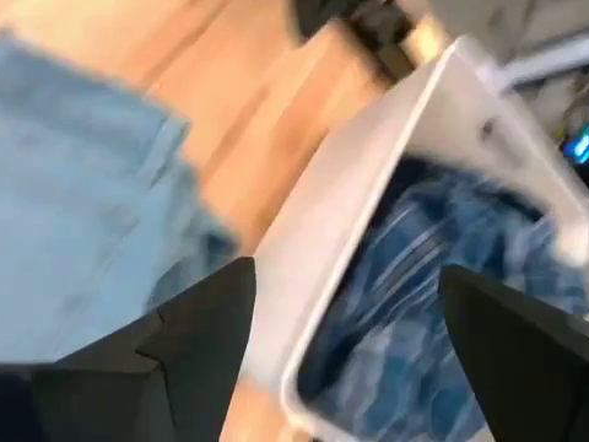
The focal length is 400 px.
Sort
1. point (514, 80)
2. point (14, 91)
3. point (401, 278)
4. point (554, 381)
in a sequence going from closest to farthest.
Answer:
point (554, 381)
point (14, 91)
point (401, 278)
point (514, 80)

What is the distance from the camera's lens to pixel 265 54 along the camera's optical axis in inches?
20.02

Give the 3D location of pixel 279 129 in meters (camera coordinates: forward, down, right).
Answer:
(0.512, -0.116, -0.019)

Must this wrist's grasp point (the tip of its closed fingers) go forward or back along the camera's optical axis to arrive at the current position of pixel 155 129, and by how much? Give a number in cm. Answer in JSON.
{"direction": "forward", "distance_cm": 17.7}

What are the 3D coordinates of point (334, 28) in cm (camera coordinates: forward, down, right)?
(58.4, -28.1, 5.9)

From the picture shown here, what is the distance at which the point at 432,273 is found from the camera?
0.399 meters

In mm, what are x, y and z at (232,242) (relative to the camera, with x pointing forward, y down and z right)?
(380, 20, -58)

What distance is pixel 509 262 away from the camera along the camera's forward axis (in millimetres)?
405

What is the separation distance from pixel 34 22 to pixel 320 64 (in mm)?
338

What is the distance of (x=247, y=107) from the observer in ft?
1.597

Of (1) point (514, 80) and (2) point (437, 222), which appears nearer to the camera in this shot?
(2) point (437, 222)

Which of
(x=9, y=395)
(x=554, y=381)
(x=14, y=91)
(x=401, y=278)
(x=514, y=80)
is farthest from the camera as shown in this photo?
(x=514, y=80)

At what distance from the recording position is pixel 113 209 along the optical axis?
0.855 feet

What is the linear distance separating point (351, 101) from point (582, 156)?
2921 mm

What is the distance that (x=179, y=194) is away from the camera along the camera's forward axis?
0.317 metres

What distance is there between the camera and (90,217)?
0.836ft

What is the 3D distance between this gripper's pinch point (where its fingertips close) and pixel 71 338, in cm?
19.4

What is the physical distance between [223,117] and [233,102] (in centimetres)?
2.4

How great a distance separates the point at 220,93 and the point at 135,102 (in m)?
0.199

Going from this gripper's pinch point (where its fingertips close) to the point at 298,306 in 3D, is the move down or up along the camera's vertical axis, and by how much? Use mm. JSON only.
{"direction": "down", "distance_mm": 44}

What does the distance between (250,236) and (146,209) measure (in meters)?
0.208

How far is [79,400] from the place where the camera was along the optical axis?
42mm

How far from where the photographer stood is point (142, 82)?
0.418 metres

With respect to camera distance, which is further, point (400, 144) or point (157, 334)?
point (400, 144)

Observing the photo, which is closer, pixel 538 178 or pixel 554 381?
pixel 554 381

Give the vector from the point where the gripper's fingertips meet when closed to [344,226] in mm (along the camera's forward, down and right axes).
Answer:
(210, -15, 26)

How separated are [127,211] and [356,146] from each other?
24.1 cm
